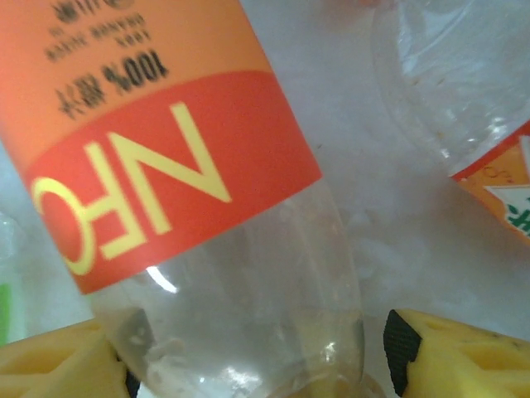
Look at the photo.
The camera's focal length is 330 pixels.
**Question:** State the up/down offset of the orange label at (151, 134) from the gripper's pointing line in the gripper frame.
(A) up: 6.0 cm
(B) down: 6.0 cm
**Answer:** A

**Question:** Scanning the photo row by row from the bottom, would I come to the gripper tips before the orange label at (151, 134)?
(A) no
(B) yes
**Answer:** B

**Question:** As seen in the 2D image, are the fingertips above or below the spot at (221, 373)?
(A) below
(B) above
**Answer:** B

